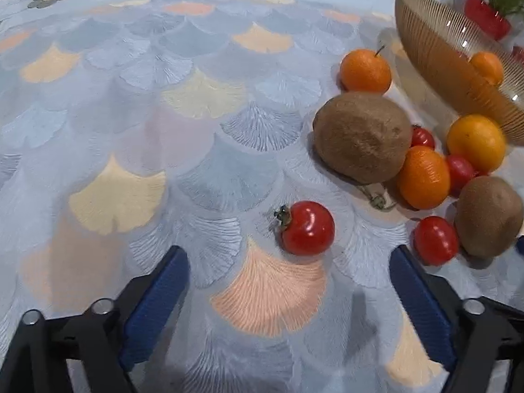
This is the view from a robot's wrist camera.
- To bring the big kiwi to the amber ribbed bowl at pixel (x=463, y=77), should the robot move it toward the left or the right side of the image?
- right
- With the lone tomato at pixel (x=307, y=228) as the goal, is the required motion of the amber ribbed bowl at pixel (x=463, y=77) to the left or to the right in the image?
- left
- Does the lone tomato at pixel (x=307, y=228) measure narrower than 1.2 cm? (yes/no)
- no
